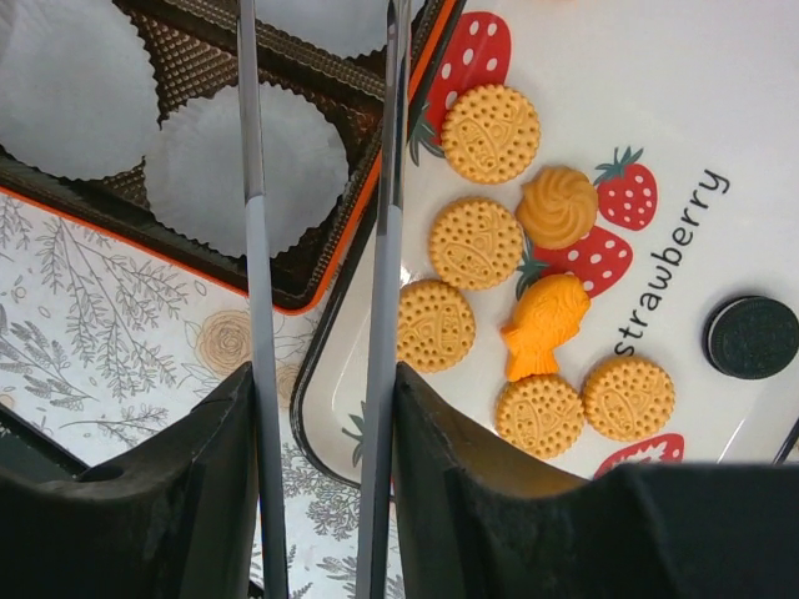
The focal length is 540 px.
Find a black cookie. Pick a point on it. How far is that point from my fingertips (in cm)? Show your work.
Where the fingertips would meet: at (326, 372), depth ≈ 14.9 cm
Black cookie: at (753, 333), depth ≈ 28.4 cm
Forward = object depth − fingertip depth = 28.4 − 14.9 = 13.5 cm
Right of the fingertips ≈ 22.6 cm
Down from the fingertips ≈ -0.3 cm
Straight-line distance = √(forward² + right² + down²) = √(13.5² + 22.6² + (-0.3)²) = 26.3 cm
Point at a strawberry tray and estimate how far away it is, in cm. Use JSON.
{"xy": [700, 117], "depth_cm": 27.4}
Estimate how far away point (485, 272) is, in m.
0.280
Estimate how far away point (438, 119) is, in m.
0.271
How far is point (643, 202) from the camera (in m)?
0.283
